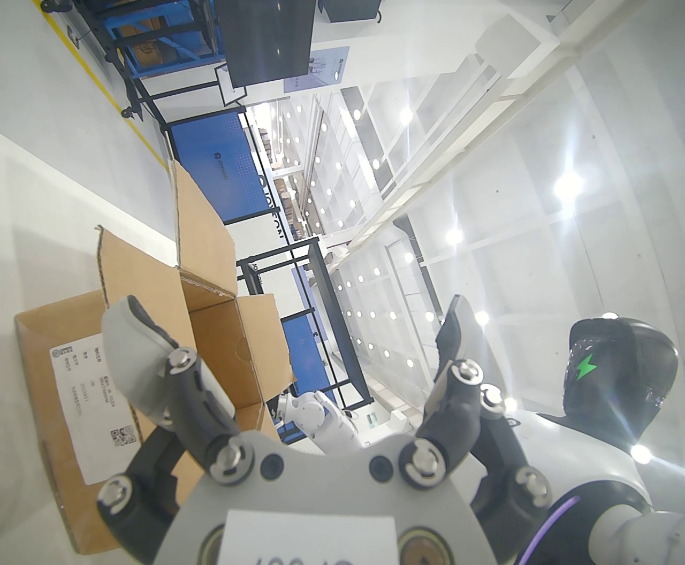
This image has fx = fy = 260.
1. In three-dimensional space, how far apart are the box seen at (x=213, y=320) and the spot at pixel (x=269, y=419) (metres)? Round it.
0.2
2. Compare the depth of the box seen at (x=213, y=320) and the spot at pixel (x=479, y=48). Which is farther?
spot at pixel (x=479, y=48)
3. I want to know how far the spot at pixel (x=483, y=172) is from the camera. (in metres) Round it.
4.6
